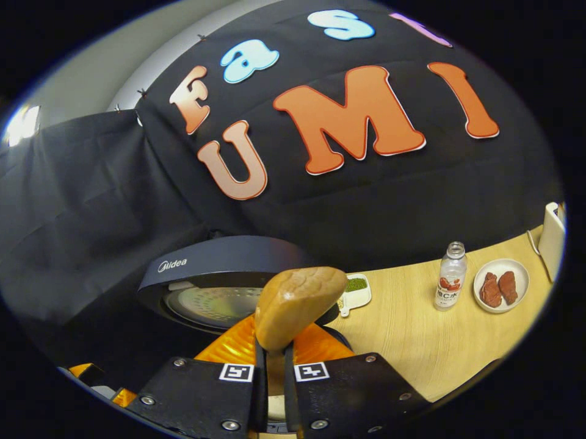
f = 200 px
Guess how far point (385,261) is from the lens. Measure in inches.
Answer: Around 24in.
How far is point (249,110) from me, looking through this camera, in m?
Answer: 0.52m from the camera.
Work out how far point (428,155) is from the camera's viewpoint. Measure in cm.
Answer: Its depth is about 41cm.
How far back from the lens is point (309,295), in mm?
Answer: 77mm or so.
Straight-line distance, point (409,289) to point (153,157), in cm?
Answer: Roughly 114cm.
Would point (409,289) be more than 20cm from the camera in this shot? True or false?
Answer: true
